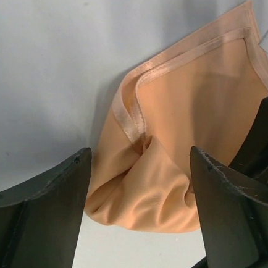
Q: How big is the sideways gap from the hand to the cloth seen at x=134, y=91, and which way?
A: left 0.3 centimetres
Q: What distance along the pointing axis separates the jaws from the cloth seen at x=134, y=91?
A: 4.0 centimetres
